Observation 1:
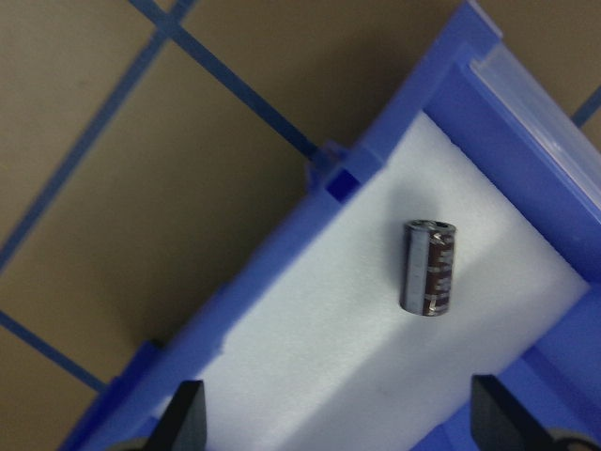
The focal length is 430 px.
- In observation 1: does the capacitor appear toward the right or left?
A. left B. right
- B.
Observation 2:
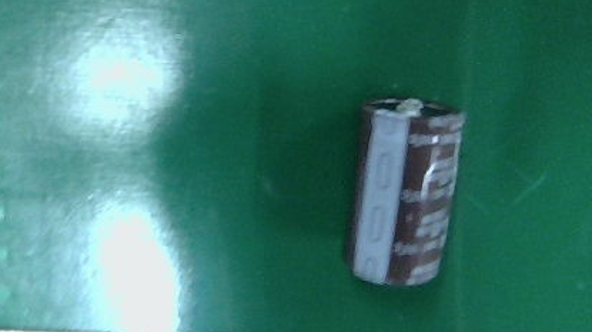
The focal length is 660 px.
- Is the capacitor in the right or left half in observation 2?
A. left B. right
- B.
